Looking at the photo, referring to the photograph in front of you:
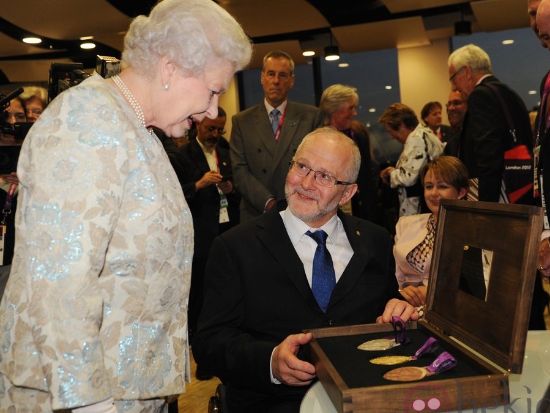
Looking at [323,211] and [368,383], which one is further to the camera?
[323,211]

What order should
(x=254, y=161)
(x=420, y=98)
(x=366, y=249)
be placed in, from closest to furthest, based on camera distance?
(x=366, y=249) < (x=254, y=161) < (x=420, y=98)

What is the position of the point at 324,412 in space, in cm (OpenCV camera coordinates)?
(10, 43, 125)

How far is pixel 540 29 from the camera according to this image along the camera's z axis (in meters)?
2.21

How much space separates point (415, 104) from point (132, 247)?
8922mm

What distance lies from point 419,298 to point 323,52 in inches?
276

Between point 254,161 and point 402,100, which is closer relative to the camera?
point 254,161

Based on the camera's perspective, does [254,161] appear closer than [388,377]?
No

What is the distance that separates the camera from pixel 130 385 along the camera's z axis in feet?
3.76

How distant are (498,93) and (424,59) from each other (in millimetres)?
6475

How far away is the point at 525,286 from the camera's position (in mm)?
1103

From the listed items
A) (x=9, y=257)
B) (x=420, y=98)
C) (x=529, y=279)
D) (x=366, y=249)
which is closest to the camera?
(x=529, y=279)

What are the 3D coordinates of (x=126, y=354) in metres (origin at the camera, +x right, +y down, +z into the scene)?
(-0.28, 0.28, 1.13)

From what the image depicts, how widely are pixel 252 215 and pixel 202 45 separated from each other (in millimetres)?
2539

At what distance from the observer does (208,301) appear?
196 cm

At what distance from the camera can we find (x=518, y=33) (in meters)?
9.10

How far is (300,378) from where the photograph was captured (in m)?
1.50

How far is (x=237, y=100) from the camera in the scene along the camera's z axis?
1044cm

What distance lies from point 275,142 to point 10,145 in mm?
1804

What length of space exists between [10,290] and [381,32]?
26.4 ft

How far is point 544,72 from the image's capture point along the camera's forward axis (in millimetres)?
9209

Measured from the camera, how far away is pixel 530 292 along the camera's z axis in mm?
1101

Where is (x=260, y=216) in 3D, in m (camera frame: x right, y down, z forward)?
(-0.05, 0.04, 2.12)
